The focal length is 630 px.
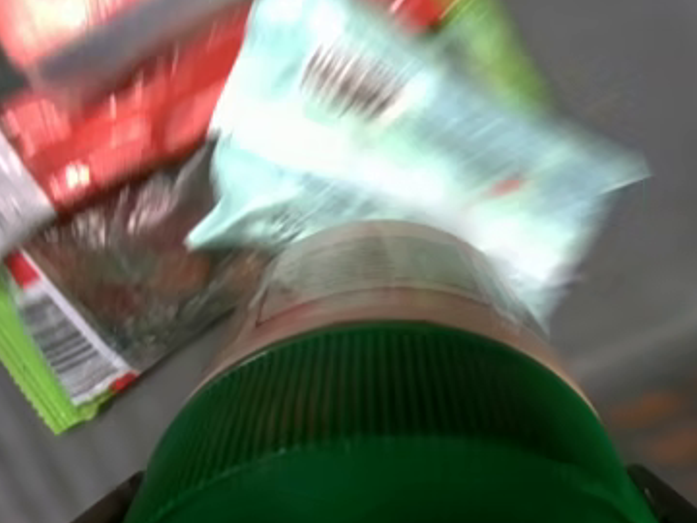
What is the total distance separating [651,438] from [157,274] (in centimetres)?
16.5

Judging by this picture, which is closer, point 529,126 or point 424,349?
point 424,349

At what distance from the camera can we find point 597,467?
6.5 cm

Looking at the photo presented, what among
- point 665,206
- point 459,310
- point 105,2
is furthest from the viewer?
point 665,206

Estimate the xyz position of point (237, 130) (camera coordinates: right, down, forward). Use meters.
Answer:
(-0.029, -0.035, 0.172)

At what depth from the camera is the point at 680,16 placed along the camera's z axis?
218mm

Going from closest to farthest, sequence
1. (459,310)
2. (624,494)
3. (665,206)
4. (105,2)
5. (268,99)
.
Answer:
1. (624,494)
2. (459,310)
3. (105,2)
4. (268,99)
5. (665,206)

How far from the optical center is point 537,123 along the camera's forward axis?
7.54 inches

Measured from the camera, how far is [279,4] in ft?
0.54

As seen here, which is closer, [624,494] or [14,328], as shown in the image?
[624,494]

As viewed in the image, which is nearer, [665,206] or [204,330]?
[204,330]

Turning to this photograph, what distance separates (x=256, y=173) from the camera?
0.18 metres

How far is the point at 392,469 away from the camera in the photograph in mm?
61

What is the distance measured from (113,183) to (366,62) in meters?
0.07

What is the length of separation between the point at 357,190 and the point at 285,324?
0.10 metres

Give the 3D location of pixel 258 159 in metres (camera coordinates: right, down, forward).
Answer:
(-0.024, -0.028, 0.175)

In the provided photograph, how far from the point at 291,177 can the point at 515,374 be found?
11.5cm

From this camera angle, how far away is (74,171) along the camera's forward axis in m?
0.17

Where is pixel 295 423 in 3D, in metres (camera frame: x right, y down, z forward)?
(-0.005, 0.017, 0.064)

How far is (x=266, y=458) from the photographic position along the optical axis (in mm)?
62

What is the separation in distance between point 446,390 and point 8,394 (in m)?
0.19

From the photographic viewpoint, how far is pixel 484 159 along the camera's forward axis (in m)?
0.18
